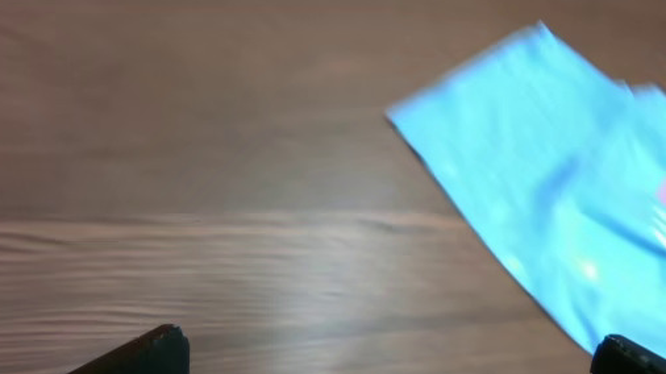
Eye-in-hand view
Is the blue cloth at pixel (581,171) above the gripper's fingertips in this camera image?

Yes

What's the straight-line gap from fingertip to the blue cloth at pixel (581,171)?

Around 12.6 inches

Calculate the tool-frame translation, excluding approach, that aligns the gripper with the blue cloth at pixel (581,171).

6.3 inches to the right, 2.7 inches down

